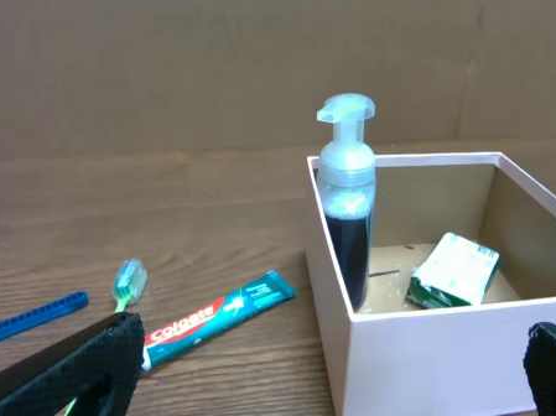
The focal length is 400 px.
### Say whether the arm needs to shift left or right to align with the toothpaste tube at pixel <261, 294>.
left

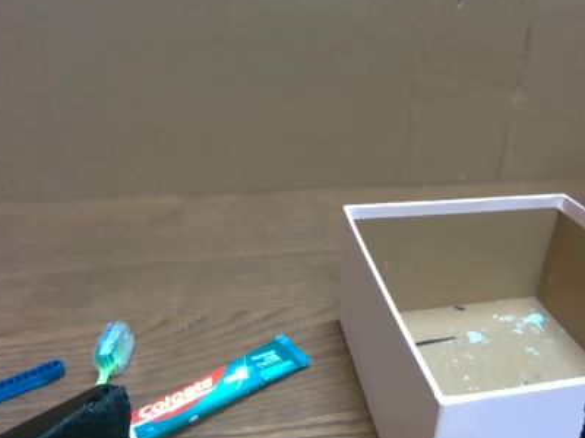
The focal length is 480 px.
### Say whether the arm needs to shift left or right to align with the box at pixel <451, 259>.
right

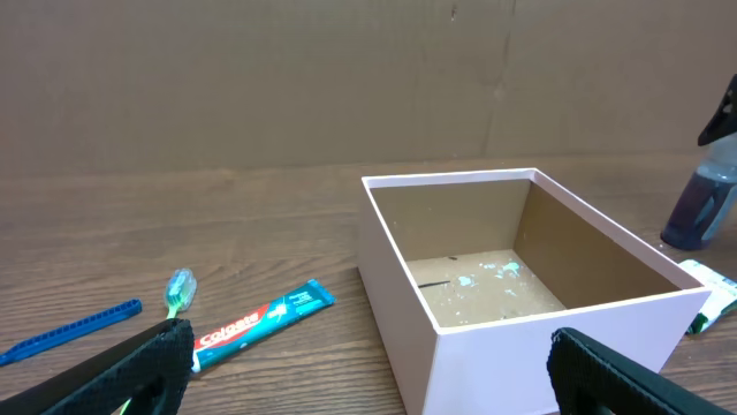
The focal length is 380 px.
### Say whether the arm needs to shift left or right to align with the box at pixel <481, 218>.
right

